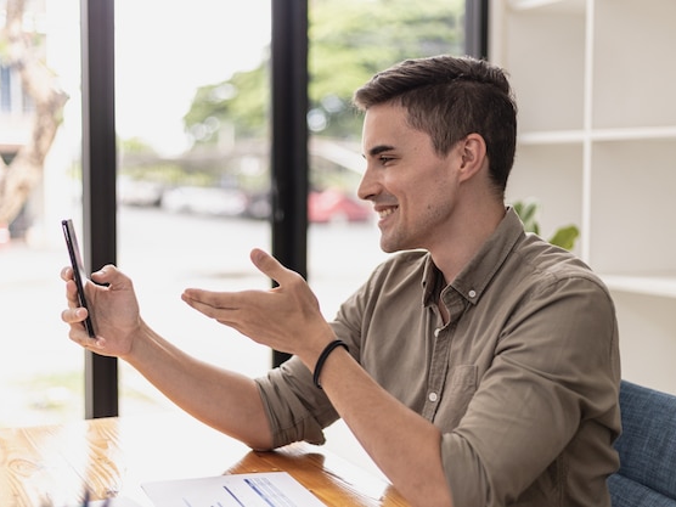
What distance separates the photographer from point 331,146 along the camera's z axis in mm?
3055

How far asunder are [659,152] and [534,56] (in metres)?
0.59

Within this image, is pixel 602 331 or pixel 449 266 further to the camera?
pixel 449 266

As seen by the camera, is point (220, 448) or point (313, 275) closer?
point (220, 448)

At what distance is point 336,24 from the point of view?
3033mm

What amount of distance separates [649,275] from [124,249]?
5.06ft

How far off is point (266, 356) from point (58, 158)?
88cm

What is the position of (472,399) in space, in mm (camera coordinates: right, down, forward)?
(194, 211, 1398)

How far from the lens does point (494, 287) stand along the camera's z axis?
154 centimetres

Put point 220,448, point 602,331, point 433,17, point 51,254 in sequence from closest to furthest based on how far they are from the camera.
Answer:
1. point 602,331
2. point 220,448
3. point 51,254
4. point 433,17

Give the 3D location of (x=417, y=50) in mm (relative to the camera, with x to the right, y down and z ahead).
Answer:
(265, -676, 3221)

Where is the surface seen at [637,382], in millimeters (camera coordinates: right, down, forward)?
(904, 389, 2924)

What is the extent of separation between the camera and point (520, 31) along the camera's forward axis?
328 cm

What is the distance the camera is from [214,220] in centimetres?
292

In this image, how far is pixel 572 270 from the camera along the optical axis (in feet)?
4.73

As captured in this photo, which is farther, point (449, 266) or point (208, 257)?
point (208, 257)

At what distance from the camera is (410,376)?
5.42 feet

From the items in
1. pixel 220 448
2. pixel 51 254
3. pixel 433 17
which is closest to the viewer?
pixel 220 448

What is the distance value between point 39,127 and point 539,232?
5.11ft

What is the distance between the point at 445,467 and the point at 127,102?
1820mm

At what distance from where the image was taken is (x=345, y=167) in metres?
3.09

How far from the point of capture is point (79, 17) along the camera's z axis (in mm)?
2654

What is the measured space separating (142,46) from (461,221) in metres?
1.49
